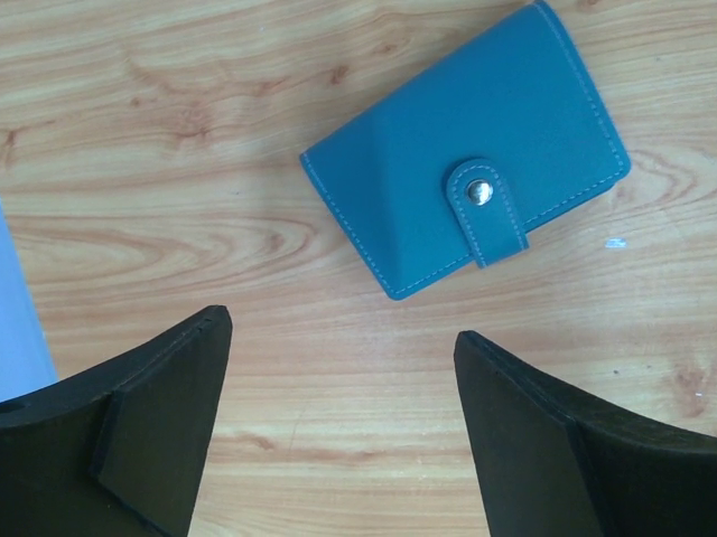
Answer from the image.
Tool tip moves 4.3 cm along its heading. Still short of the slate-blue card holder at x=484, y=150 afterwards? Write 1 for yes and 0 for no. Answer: 1
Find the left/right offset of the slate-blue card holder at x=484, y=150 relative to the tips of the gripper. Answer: right by 0.054 m
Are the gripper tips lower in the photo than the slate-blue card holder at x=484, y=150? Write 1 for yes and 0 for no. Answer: 1
